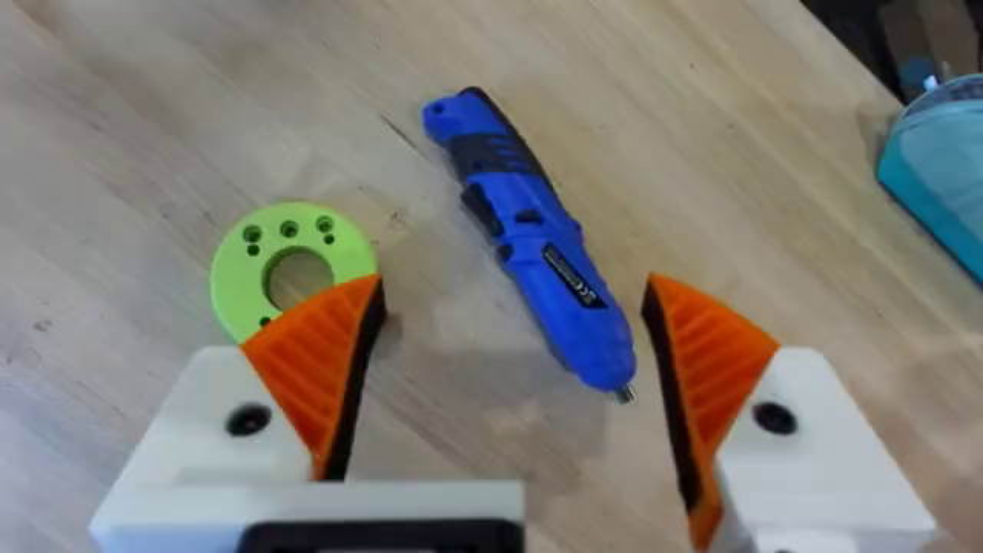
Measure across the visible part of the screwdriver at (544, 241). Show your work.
True size: about 5.1 cm
Endpoints: (501, 267), (576, 222)
Apparent size = sqrt((576 - 501)^2 + (267 - 222)^2) = 87 px
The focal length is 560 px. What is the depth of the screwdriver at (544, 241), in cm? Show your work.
Distance = focal length * true size / apparent size = 560 * 5.1 / 87 = 32.8 cm
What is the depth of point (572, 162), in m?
0.385
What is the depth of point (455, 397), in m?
0.344
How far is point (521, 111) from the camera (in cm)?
38.1
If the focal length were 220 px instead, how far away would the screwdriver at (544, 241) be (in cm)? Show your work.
Distance = focal length * true size / apparent size = 220 * 5.1 / 87 = 12.9 cm
